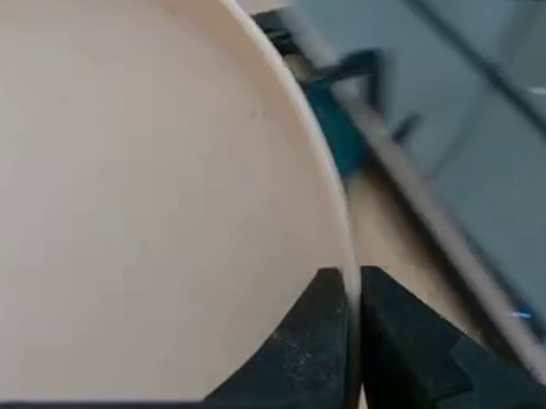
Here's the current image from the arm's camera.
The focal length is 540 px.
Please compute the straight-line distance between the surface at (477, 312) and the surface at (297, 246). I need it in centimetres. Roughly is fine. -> 37
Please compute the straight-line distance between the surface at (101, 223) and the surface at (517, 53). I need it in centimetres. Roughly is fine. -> 210
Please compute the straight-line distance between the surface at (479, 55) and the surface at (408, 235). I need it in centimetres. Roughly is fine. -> 167
